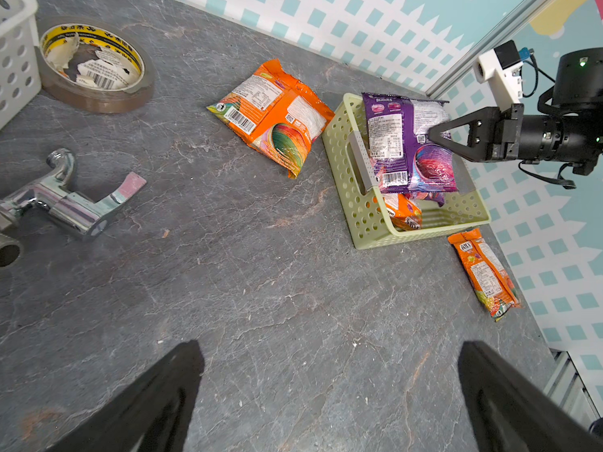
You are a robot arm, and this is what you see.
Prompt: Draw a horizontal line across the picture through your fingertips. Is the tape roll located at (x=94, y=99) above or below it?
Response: The tape roll located at (x=94, y=99) appears above the fingertips in the picture.

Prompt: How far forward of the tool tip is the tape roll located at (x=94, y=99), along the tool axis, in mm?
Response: About 211 mm.

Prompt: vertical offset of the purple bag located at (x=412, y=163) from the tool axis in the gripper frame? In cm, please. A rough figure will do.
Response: It's 4 cm down.

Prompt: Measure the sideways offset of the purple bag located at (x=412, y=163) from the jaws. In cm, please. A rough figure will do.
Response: Estimate: 13 cm to the right.

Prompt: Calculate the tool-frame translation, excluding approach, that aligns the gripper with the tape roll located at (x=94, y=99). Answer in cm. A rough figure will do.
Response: Go 22 cm to the left and 6 cm up.

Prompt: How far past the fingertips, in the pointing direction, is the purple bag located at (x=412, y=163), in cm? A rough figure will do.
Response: 31 cm in the pointing direction.

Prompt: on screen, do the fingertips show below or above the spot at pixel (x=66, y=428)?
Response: The fingertips appear above the spot at pixel (x=66, y=428) in the photo.

